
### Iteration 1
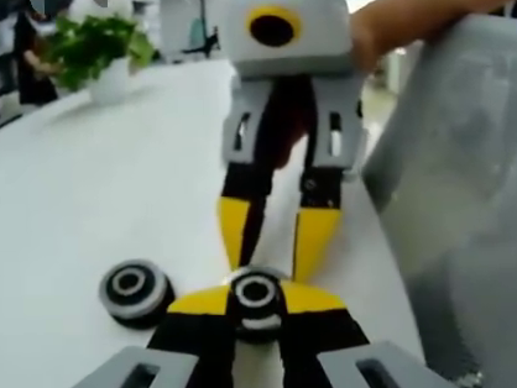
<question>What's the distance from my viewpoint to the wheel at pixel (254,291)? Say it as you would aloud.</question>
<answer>Thirteen centimetres.</answer>

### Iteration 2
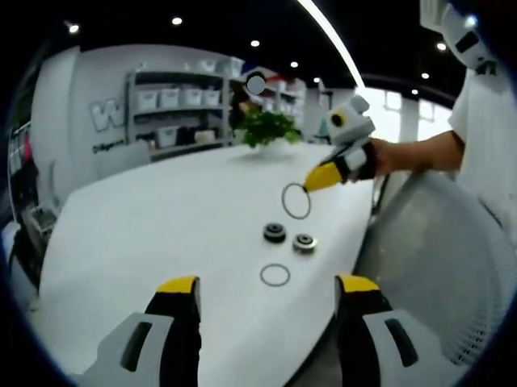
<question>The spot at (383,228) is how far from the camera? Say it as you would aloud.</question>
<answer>Thirty-one centimetres.</answer>
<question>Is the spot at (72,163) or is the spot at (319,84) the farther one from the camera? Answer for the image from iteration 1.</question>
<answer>The spot at (72,163).</answer>
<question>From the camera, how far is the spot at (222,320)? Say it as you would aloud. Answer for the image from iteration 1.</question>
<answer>Eight centimetres.</answer>
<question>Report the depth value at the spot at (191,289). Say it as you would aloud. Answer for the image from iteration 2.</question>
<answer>Nine centimetres.</answer>
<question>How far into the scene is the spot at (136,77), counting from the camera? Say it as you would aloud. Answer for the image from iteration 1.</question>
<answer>One hundred twenty-one centimetres.</answer>
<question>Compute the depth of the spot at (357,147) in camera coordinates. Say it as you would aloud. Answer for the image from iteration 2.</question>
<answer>Twenty-one centimetres.</answer>
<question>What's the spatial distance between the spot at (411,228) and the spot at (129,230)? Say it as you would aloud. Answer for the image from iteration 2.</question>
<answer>Fifty-eight centimetres.</answer>
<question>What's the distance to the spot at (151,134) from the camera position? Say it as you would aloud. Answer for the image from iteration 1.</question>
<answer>Thirty-nine centimetres.</answer>
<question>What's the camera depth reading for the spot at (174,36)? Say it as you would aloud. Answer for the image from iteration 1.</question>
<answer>Four hundred fourteen centimetres.</answer>
